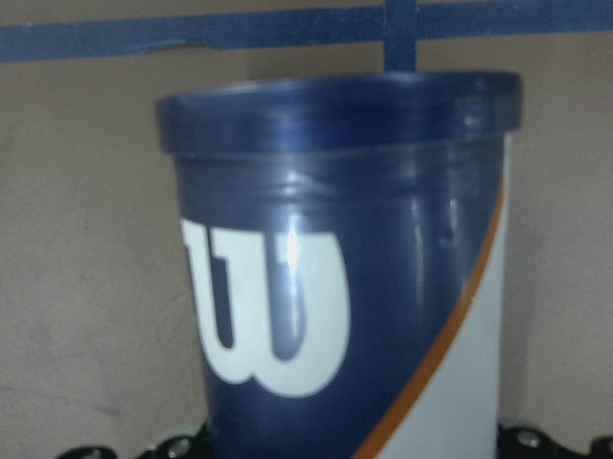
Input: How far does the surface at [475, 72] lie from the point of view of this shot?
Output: 130 mm
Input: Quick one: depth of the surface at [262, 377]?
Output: 108 mm
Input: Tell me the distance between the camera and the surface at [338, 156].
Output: 93 mm
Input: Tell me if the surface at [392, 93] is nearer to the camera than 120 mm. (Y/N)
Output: Y
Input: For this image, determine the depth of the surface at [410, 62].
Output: 135 mm
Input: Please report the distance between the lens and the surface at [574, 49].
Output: 136 mm
